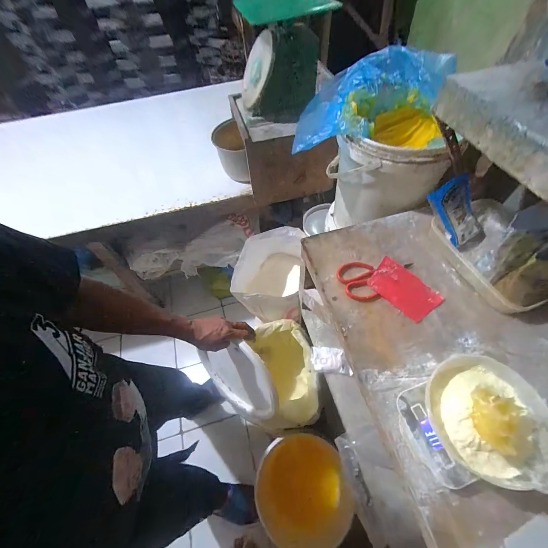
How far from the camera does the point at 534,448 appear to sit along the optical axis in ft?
1.285

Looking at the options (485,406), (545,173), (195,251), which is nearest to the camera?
(545,173)

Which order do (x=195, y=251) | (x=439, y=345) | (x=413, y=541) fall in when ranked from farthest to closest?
(x=195, y=251) > (x=413, y=541) > (x=439, y=345)

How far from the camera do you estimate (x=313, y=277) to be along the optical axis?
0.637 m

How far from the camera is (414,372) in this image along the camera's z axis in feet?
1.647

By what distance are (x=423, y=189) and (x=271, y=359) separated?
909 mm

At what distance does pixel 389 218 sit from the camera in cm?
71.0

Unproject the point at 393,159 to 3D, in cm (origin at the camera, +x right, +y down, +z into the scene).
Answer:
(27.5, -26.4, 61.0)

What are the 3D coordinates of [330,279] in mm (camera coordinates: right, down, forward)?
(132, 12, 618)

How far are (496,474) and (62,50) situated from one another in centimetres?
311.8

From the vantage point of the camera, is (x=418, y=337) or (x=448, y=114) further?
(x=418, y=337)

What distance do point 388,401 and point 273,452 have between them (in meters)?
0.850

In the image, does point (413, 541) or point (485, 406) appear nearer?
point (485, 406)

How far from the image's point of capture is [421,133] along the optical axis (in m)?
0.784

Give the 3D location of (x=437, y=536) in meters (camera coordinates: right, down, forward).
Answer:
(0.234, 0.374, 0.376)

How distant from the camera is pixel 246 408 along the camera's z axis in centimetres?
78.5

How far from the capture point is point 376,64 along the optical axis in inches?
28.33

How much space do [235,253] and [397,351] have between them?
0.856 m

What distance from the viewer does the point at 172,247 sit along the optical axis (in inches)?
51.31

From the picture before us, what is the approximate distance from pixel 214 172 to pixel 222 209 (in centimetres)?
18.8

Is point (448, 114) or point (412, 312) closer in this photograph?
point (448, 114)

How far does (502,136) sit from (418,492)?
543 mm

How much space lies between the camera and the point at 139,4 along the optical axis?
1.812 meters
